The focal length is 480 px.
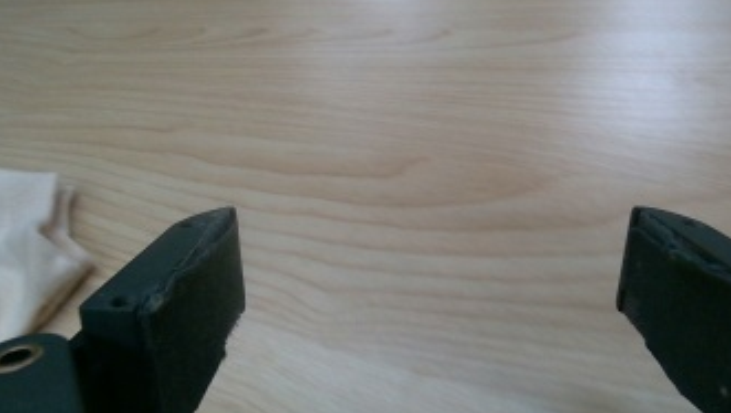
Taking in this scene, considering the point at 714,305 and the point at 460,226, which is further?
the point at 460,226

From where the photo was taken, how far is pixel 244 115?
0.246 meters

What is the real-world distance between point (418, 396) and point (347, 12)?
0.238m

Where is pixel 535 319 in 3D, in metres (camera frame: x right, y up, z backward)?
(0.051, -0.033, -0.140)

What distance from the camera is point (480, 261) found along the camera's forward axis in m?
0.157

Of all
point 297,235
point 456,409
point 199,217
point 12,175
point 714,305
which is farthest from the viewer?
point 12,175

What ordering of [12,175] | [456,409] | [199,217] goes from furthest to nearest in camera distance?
[12,175] → [456,409] → [199,217]

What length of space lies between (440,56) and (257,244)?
5.20 inches

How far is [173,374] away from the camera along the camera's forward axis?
0.071 metres

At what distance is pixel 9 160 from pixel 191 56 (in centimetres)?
11.4

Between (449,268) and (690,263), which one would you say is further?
(449,268)

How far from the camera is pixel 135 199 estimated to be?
8.70 inches

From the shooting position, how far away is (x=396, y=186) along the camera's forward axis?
18.8cm

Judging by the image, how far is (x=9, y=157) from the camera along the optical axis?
272 millimetres

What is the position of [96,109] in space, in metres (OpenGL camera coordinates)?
(-0.155, 0.056, -0.285)

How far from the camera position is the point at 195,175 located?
0.222 metres

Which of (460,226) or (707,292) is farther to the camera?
(460,226)

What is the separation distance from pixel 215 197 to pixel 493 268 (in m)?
0.121

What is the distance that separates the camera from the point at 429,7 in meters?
0.276

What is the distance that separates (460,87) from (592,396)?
14.5 centimetres

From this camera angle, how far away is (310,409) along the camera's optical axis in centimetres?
13.8

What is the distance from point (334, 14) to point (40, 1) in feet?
1.024

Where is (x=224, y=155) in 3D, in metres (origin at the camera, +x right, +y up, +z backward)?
(-0.065, 0.024, -0.227)
